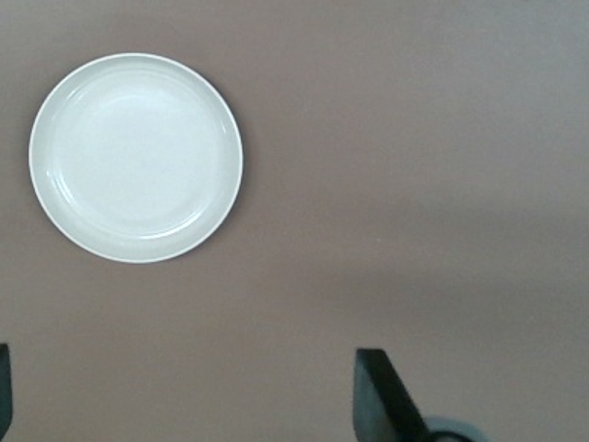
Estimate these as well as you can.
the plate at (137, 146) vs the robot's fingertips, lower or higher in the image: Higher.
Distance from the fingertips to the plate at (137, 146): 408 mm.
